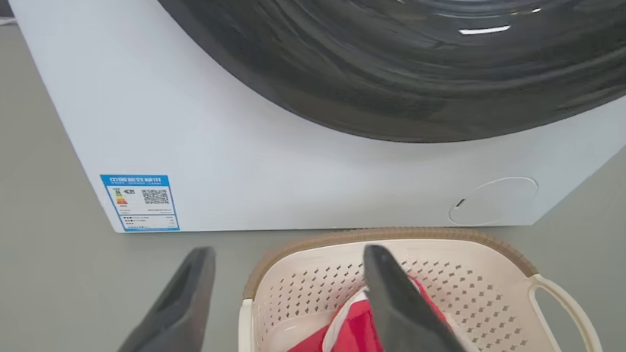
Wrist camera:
<question>How far is it from the point at (266, 115) over to the basket seen at (495, 312)?
[1] 32.8 cm [2] 47.9 cm</question>
<answer>[1]</answer>
<question>I'd like the distance from the camera to the basket seen at (495, 312).
[1] 9.1 cm [2] 19.4 cm [3] 41.4 cm</question>
<answer>[3]</answer>
<question>I'd like to know the distance between the point at (68, 338) and the point at (601, 225).
[1] 26.5 cm [2] 133.1 cm [3] 45.4 cm [4] 77.7 cm</question>
<answer>[4]</answer>
<question>Along the viewing direction, how far away is the point at (266, 115)?
[1] 33.7 cm [2] 18.0 cm</question>
<answer>[1]</answer>
<question>Need to know the nearer one: the point at (19, 8) or the point at (547, 102).
[1] the point at (547, 102) [2] the point at (19, 8)</question>
<answer>[2]</answer>
<question>Between the point at (601, 225) and the point at (308, 300), which is nearer the lens?
[1] the point at (308, 300) [2] the point at (601, 225)</question>
<answer>[1]</answer>
<question>How far are the point at (547, 102) and the point at (308, 300) from each other?
[1] 29.8 cm [2] 11.0 cm [3] 18.1 cm</question>
<answer>[1]</answer>
<question>Compute the depth of the point at (68, 338) in camera coordinates.
[1] 23.6 cm [2] 39.1 cm</question>
<answer>[2]</answer>
